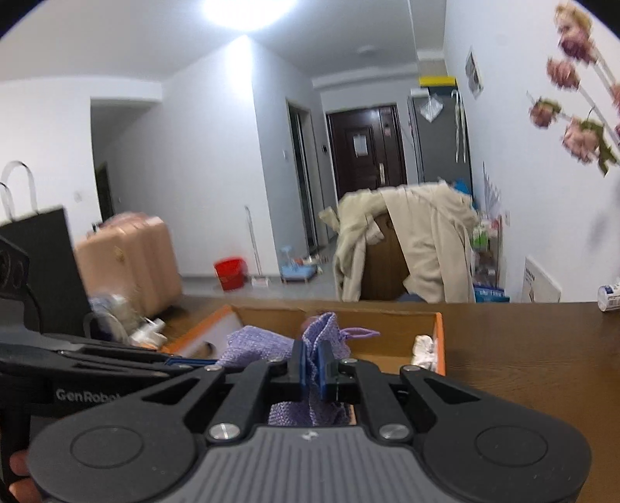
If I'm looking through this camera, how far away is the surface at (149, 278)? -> 1.9 ft
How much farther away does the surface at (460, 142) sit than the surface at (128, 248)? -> 5.7 ft
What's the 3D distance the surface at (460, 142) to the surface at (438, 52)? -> 4.5 ft
